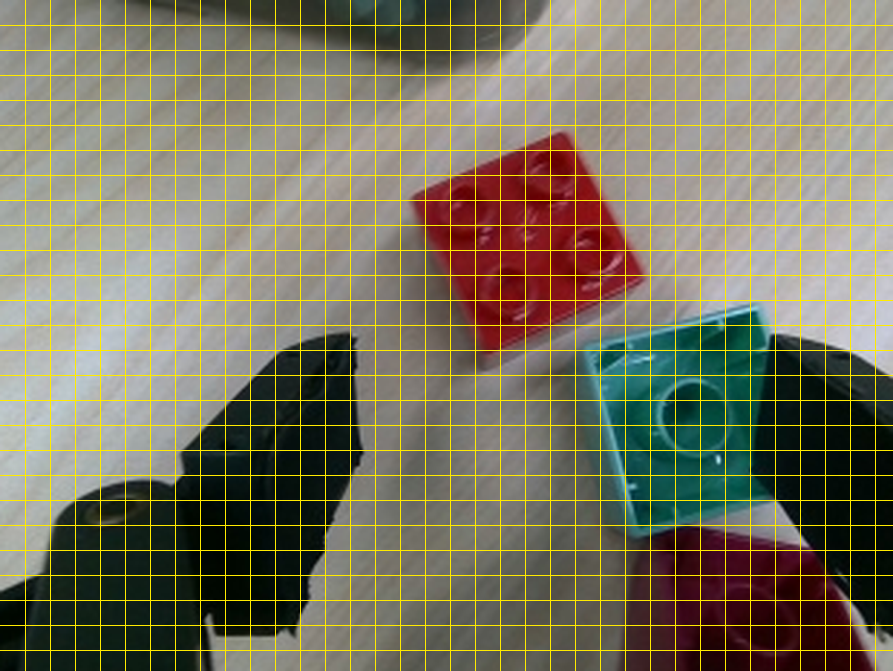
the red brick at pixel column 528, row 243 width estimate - 32 mm
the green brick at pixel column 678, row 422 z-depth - 101 mm
